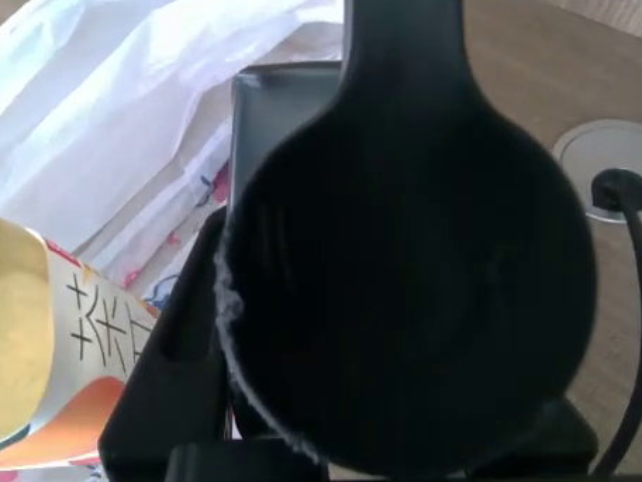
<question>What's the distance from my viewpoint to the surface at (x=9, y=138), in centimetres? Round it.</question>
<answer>around 22 centimetres</answer>
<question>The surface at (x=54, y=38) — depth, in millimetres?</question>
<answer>around 211 millimetres</answer>
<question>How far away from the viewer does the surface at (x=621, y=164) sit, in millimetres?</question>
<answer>around 241 millimetres</answer>
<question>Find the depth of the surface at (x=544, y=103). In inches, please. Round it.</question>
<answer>around 10 inches</answer>
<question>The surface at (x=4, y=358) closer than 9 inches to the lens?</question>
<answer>yes</answer>
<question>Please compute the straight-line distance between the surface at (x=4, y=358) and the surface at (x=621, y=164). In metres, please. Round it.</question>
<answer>around 0.27 metres</answer>
